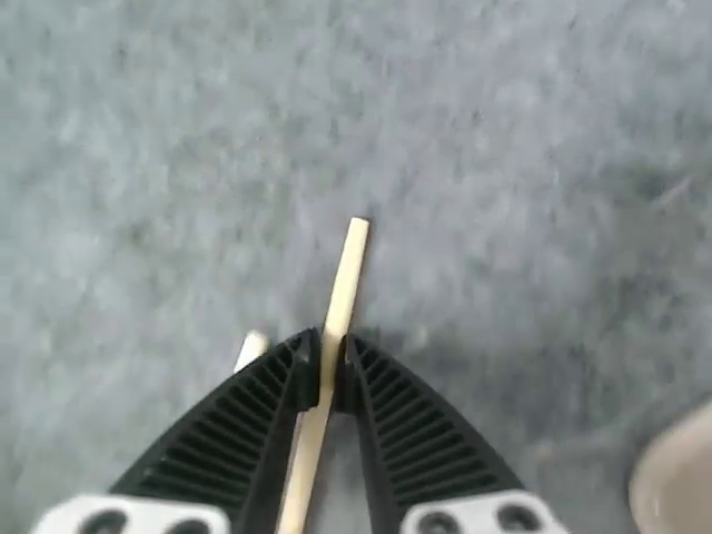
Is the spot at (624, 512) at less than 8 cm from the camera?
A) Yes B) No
B) No

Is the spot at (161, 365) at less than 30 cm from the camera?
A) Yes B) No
A) Yes

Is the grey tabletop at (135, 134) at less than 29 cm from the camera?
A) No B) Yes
B) Yes

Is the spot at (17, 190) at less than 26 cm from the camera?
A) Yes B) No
A) Yes

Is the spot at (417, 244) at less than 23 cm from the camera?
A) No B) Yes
B) Yes

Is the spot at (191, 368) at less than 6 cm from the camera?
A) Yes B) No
B) No

